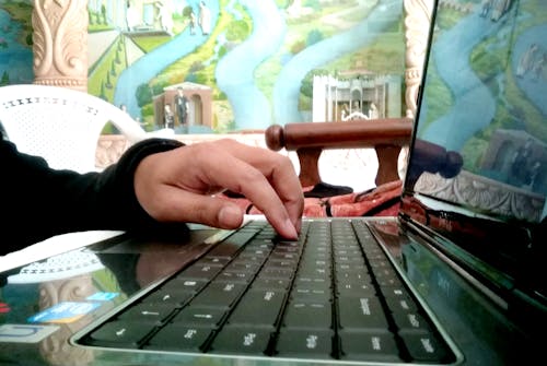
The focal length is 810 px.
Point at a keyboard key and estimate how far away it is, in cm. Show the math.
Location: (179, 338)
Edge pixels: (143, 346), (210, 333)
Apparent size = sqrt((210 - 143)^2 + (346 - 333)^2) = 68 px
Actual size ≈ 1.6 cm
Distance = focal length * actual size / apparent size = 810 * 1.6 / 68 = 19.1 cm
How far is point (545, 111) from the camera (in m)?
0.222
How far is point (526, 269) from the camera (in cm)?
21.7
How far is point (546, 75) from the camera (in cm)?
22.4
